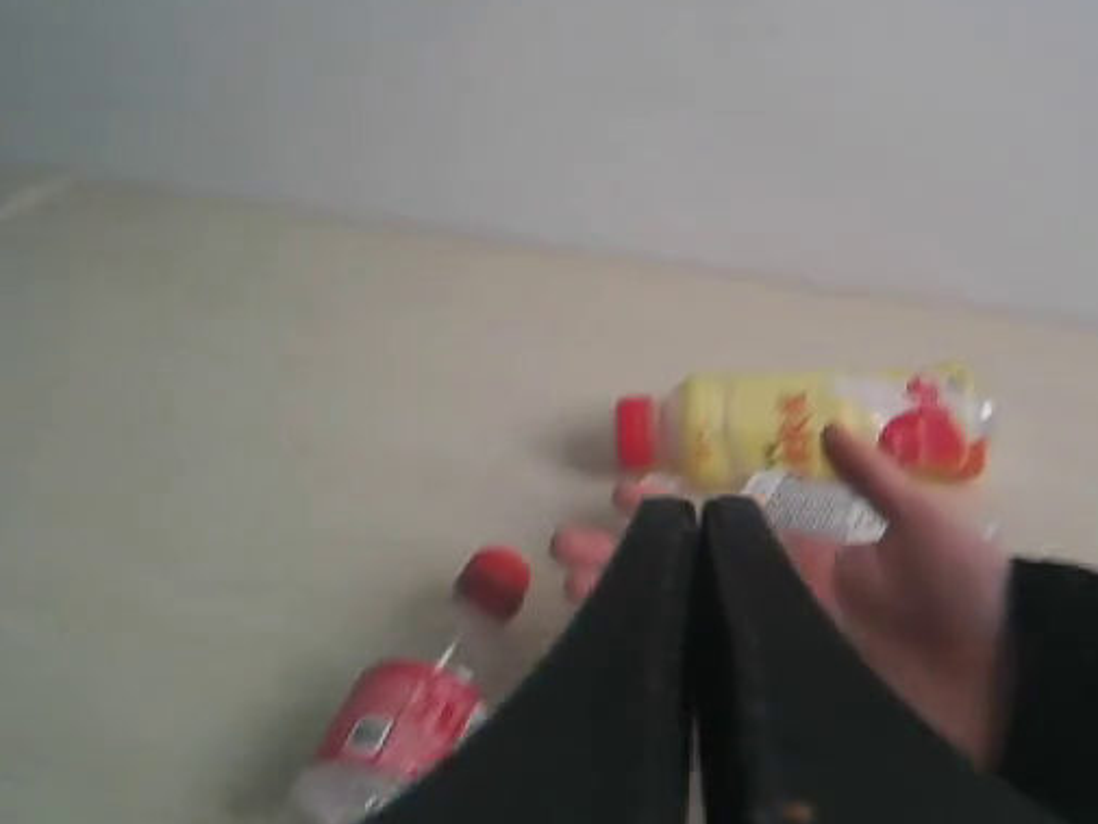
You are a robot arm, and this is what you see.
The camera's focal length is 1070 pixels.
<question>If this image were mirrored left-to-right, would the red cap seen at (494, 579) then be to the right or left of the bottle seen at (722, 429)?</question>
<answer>right</answer>
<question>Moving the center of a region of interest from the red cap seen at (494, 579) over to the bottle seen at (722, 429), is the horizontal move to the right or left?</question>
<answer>right</answer>
